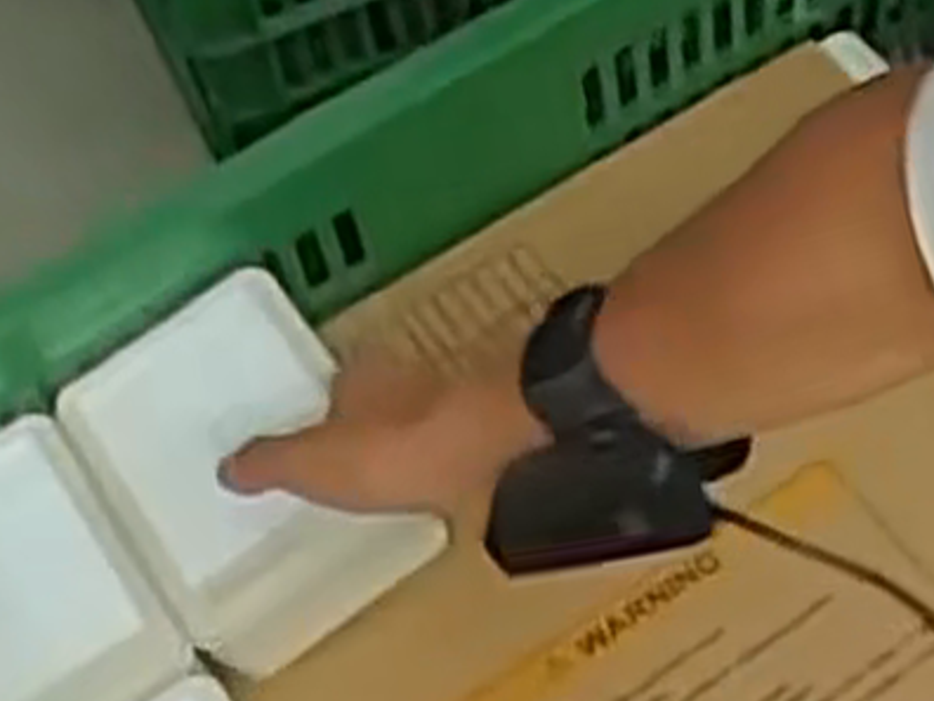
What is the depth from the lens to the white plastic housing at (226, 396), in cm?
73.3
